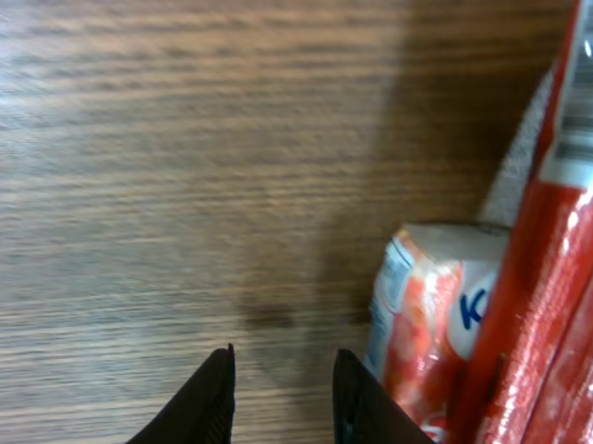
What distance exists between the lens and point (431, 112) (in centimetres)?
9.2

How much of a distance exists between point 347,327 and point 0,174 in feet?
0.302

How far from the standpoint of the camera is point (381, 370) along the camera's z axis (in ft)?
0.305

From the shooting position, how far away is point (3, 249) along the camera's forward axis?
0.305 feet

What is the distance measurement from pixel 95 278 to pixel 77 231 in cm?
1.3

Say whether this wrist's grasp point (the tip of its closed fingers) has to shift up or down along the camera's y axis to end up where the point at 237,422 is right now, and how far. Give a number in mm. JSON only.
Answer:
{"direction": "down", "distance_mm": 24}

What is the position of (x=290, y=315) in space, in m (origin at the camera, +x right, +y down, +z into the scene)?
(-0.002, 0.025, 0.106)

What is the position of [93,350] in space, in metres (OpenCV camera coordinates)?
(-0.054, 0.034, 0.104)

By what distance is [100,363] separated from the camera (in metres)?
0.106

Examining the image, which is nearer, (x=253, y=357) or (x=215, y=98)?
(x=215, y=98)

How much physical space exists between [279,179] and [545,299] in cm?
5.8

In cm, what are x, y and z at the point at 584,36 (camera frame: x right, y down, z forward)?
(4.5, -2.9, 6.4)

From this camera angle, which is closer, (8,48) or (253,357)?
(8,48)

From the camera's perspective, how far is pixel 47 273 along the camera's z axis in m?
0.096

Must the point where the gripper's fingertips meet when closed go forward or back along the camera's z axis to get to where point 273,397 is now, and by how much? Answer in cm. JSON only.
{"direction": "forward", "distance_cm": 2.0}

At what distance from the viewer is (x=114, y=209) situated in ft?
0.303

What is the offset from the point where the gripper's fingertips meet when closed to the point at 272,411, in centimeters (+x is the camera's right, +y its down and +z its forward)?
(-0.4, 2.1, 2.2)

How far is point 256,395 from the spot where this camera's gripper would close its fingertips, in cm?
2.6

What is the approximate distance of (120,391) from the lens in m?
0.109

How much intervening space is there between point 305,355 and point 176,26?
0.286ft

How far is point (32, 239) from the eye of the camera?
93 millimetres

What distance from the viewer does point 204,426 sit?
0.065m

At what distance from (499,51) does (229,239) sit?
0.075 m

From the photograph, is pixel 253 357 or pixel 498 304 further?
pixel 253 357

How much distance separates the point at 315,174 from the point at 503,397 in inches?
2.32
